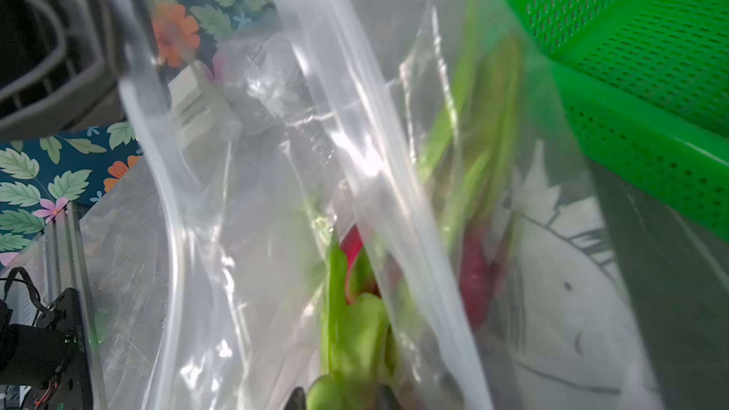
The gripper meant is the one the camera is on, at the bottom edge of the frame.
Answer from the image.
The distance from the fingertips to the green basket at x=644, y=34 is 39.4 centimeters.
